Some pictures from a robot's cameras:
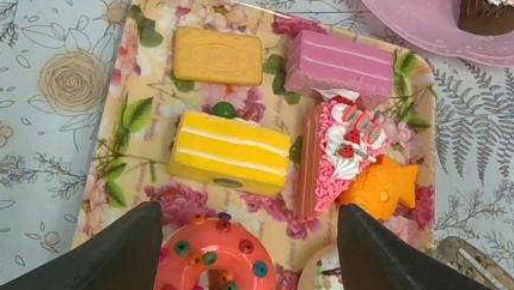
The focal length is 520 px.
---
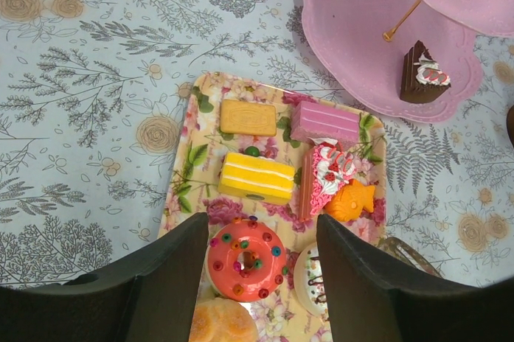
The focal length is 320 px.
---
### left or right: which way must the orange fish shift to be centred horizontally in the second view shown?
Left

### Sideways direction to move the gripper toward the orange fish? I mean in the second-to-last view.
Right

